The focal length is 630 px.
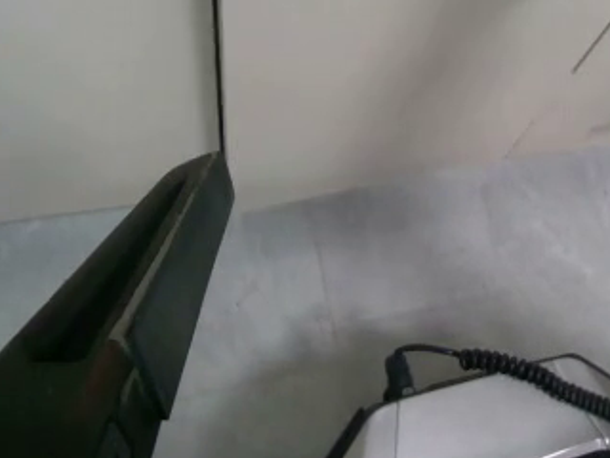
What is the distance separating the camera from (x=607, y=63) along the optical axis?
0.629 metres

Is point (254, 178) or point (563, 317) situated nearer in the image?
point (254, 178)

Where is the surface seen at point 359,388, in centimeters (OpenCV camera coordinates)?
(7.6, 21.1, 84.1)

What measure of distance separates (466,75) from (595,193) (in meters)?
0.520

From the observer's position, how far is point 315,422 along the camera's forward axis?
82.2 cm

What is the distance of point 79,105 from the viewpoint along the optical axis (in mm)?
548

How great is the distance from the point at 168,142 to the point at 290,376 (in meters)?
0.368

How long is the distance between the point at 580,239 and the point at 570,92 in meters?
0.360

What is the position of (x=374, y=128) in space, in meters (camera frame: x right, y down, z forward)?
(0.078, -0.110, 0.678)

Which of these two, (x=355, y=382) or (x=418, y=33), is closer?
(x=418, y=33)

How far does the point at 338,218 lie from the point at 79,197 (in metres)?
0.350

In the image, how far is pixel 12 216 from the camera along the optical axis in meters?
0.711

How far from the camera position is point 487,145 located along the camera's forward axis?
2.537 feet

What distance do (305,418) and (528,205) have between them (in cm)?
47.5

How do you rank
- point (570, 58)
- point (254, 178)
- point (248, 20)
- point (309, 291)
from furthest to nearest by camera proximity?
point (309, 291)
point (254, 178)
point (570, 58)
point (248, 20)

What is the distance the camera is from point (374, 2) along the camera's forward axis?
18.83 inches

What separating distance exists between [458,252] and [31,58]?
0.631 m

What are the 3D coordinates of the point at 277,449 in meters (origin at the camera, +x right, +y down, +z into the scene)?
(-0.029, 0.273, 0.808)

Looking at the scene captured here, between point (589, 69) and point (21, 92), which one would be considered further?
point (589, 69)

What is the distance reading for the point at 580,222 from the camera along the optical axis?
969 millimetres

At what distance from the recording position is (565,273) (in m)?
0.936

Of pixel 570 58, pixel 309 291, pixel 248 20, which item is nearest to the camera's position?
pixel 248 20

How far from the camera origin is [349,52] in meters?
0.536
